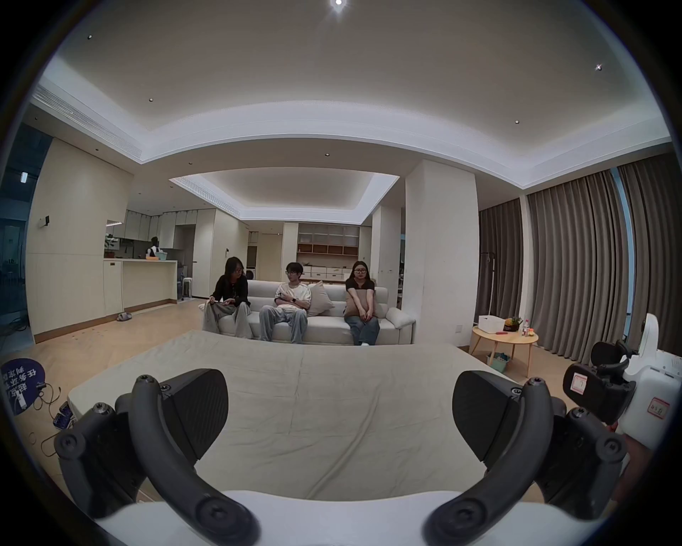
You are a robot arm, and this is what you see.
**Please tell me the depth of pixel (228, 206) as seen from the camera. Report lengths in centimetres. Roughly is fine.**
479 cm

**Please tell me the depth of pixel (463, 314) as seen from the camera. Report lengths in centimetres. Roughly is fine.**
215 cm

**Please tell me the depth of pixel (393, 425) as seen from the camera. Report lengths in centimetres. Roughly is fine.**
55 cm

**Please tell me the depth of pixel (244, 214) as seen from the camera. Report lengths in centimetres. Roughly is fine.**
568 cm

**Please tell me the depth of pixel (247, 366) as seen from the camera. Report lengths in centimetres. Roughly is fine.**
89 cm

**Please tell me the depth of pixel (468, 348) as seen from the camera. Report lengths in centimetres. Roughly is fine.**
217 cm

